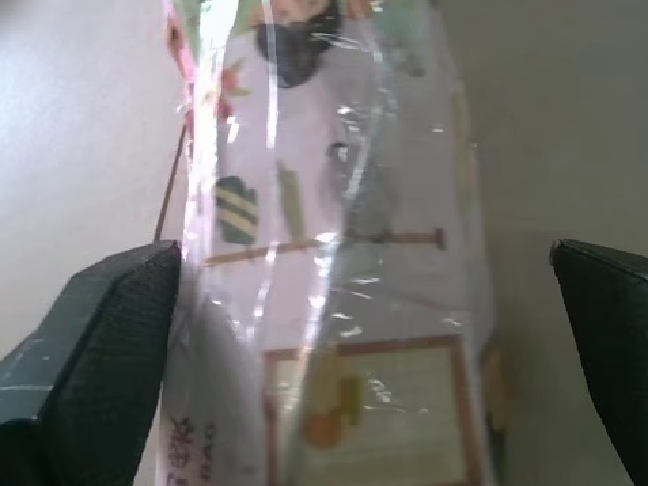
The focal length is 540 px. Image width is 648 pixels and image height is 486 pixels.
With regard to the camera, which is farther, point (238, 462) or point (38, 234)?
point (38, 234)

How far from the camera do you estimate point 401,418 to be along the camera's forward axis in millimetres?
72

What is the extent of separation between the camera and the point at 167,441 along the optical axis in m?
0.084

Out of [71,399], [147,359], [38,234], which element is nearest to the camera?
[71,399]

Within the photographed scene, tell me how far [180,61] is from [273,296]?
0.057m

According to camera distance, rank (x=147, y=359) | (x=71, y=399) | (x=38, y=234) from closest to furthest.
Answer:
(x=71, y=399) < (x=147, y=359) < (x=38, y=234)

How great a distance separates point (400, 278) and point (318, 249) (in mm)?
12

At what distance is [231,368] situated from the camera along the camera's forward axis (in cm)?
7.6

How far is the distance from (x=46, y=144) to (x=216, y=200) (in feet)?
0.359

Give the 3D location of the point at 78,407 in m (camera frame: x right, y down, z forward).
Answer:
(-0.029, 0.019, 0.063)

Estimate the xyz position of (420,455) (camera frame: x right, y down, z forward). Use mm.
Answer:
(13, 28, 71)

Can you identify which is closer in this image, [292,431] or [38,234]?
[292,431]

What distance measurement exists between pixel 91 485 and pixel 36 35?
168mm

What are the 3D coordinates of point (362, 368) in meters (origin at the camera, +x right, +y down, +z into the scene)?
(0.005, 0.017, 0.072)

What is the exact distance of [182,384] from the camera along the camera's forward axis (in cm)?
8.3

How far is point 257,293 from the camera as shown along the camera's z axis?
77 millimetres

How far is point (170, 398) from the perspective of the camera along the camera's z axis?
0.085 metres

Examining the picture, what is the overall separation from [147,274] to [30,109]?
12.0 centimetres

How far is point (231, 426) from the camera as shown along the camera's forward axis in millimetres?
75

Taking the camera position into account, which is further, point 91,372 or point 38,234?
point 38,234

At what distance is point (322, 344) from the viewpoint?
2.85 inches

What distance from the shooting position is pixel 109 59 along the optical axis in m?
0.163
